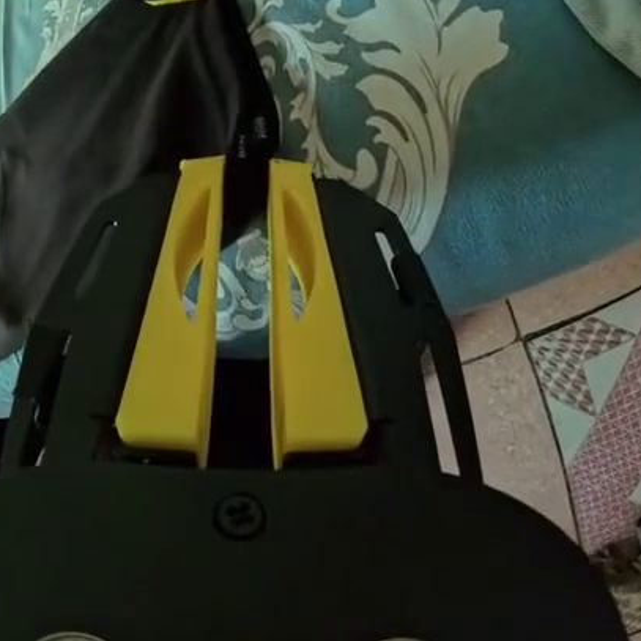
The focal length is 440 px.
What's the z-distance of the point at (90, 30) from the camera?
Looks like 32.6cm.
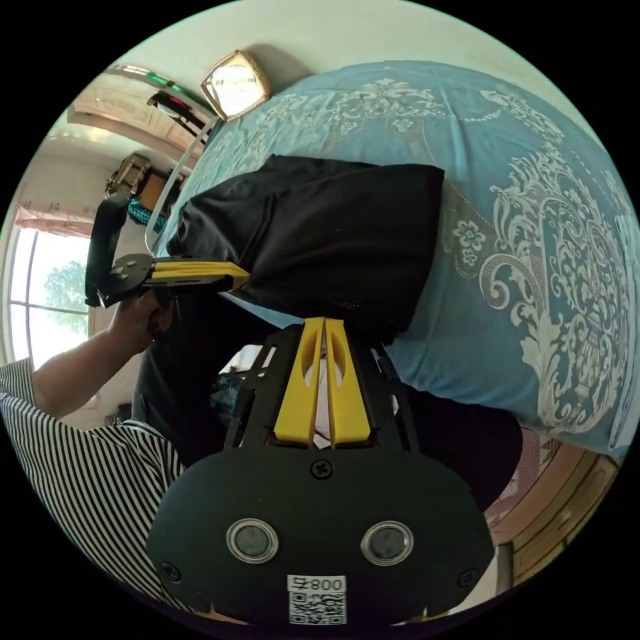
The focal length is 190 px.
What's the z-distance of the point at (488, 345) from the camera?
Looks like 19.9cm.
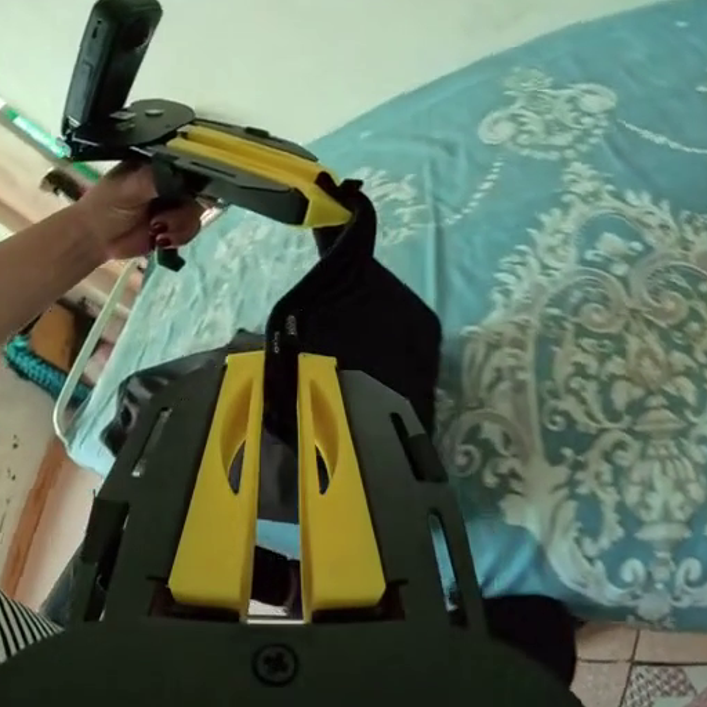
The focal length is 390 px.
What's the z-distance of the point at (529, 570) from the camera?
Looks like 37.6cm.
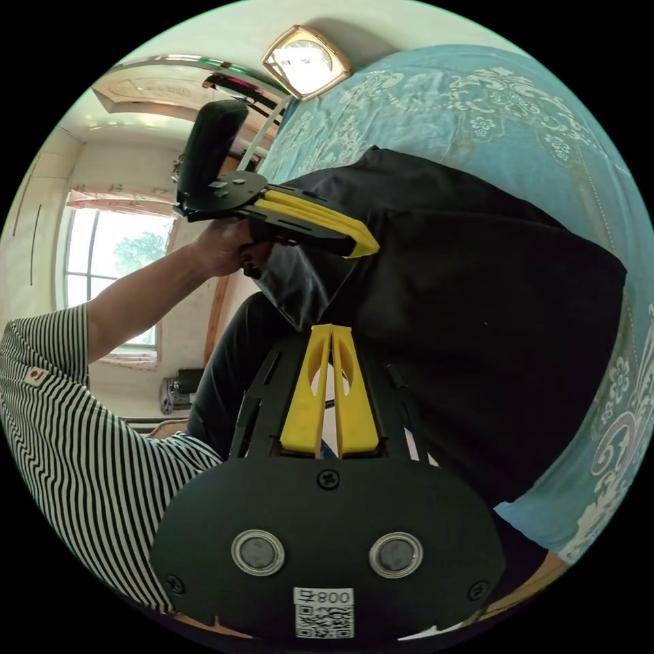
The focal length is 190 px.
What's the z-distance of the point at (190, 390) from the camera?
Looks like 364.3cm.
